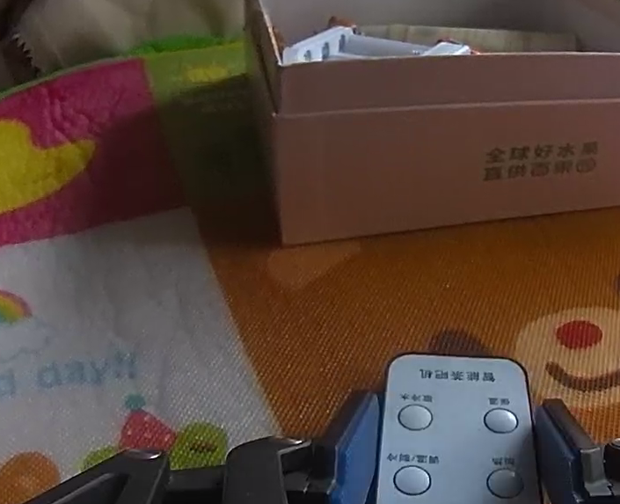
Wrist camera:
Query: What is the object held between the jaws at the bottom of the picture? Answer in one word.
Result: Remote
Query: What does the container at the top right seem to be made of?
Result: It seems to be made of cardboard.
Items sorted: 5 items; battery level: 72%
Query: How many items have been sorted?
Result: 5 items
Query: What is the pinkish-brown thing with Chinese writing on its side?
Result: An open box
Query: Where along the depth axis is the cartoon mat at (12, 291), counting from the camera, in inches?
Result: around 8.8 inches
